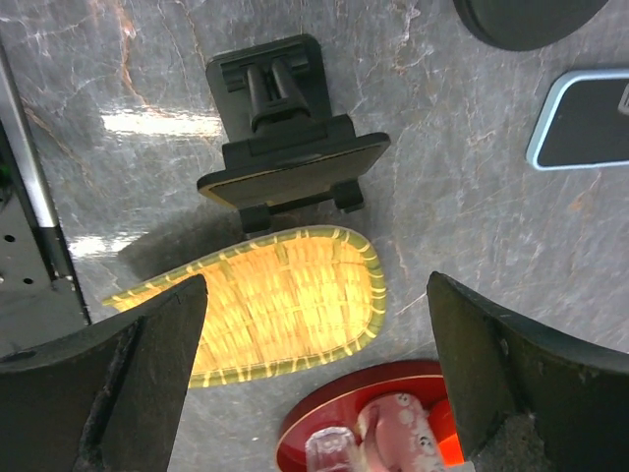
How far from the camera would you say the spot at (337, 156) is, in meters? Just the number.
0.129
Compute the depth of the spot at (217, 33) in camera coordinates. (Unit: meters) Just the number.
0.220
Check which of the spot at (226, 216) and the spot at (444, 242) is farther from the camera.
spot at (444, 242)
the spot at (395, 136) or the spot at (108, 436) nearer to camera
spot at (108, 436)
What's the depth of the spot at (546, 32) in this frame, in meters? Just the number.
0.240
